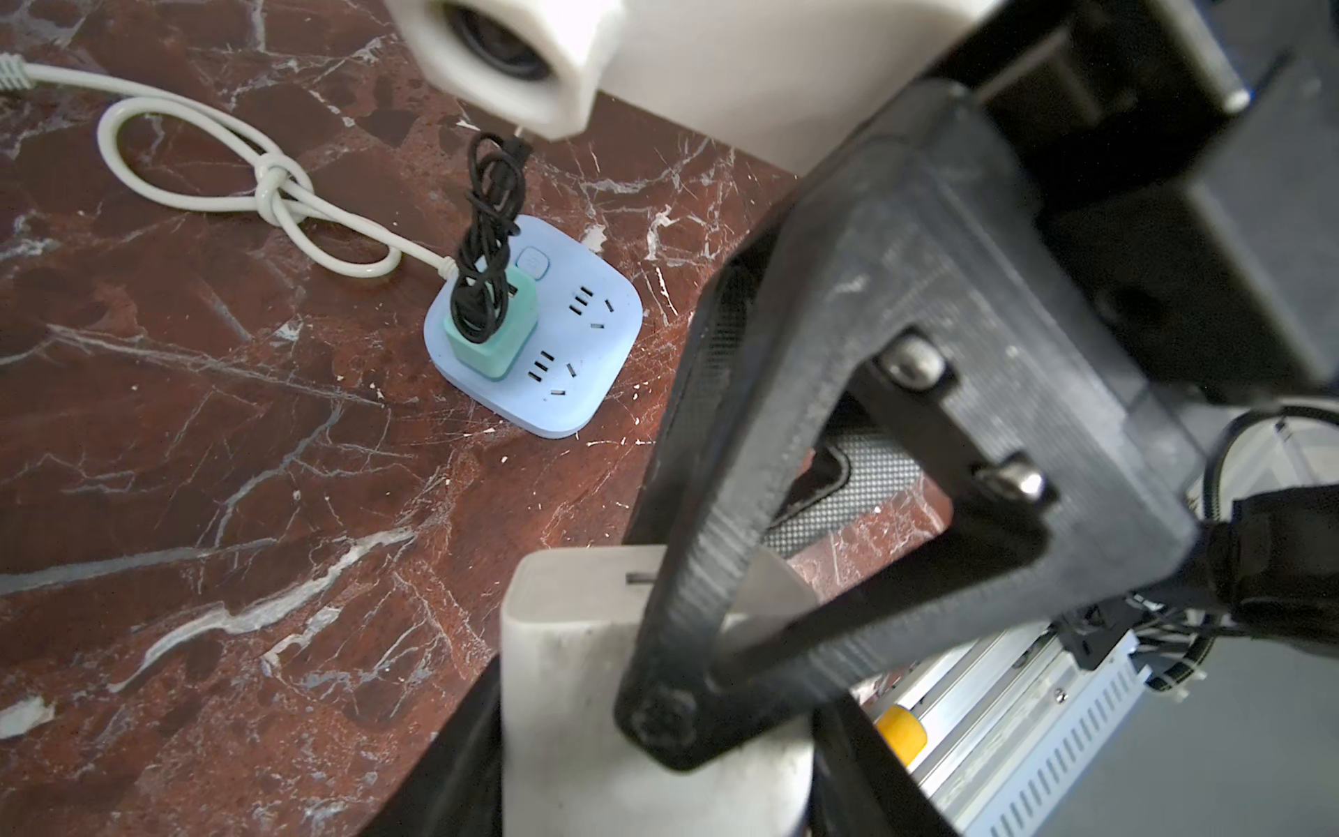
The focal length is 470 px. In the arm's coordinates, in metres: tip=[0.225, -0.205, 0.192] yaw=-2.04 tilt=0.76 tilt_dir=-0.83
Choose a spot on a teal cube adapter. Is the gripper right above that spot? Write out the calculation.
Teal cube adapter: at (490, 356)
Going straight down, the gripper lands at: (665, 682)
Error right in the picture ≈ -0.044 m
Error up in the picture ≈ 0.098 m
Picture right, in the arm's axes = (cos(yaw), sin(yaw)) = (cos(-2.04), sin(-2.04)) = (-0.452, -0.892)
Picture up, in the arm's axes = (-sin(yaw), cos(yaw)) = (0.892, -0.452)
Move = error right * picture right + error up * picture up = -0.044 * (-0.452, -0.892) + 0.098 * (0.892, -0.452) = (0.107, -0.005) m
Target = tip + move = (0.225, -0.205) + (0.107, -0.005) = (0.332, -0.210) m
Distance to move = sqrt(0.107^2 + (-0.005)^2) = 0.107 m
Lined up (within 0.02 m)? 0.107 >= 0.02, so no
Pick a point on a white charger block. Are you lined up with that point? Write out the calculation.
White charger block: at (583, 786)
Going straight down, the gripper lands at: (665, 682)
Error right in the picture ≈ -0.019 m
Error up in the picture ≈ -0.006 m
Picture right, in the arm's axes = (cos(yaw), sin(yaw)) = (cos(-2.04), sin(-2.04)) = (-0.452, -0.892)
Picture up, in the arm's axes = (-sin(yaw), cos(yaw)) = (0.892, -0.452)
Move = error right * picture right + error up * picture up = -0.019 * (-0.452, -0.892) + (-0.006) * (0.892, -0.452) = (0.003, 0.020) m
Target = tip + move = (0.225, -0.205) + (0.003, 0.020) = (0.228, -0.185) m
Distance to move = sqrt(0.003^2 + 0.020^2) = 0.02022 m
Lined up (within 0.02 m)? 0.02022 >= 0.02, so no
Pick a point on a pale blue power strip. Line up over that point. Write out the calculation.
Pale blue power strip: at (551, 390)
Going straight down, the gripper lands at: (665, 682)
Error right in the picture ≈ -0.015 m
Error up in the picture ≈ 0.097 m
Picture right, in the arm's axes = (cos(yaw), sin(yaw)) = (cos(-2.04), sin(-2.04)) = (-0.452, -0.892)
Picture up, in the arm's axes = (-sin(yaw), cos(yaw)) = (0.892, -0.452)
Move = error right * picture right + error up * picture up = -0.015 * (-0.452, -0.892) + 0.097 * (0.892, -0.452) = (0.093, -0.030) m
Target = tip + move = (0.225, -0.205) + (0.093, -0.030) = (0.318, -0.235) m
Distance to move = sqrt(0.093^2 + (-0.030)^2) = 0.098 m
Lined up already (within 0.02 m)? 0.098 >= 0.02, so no
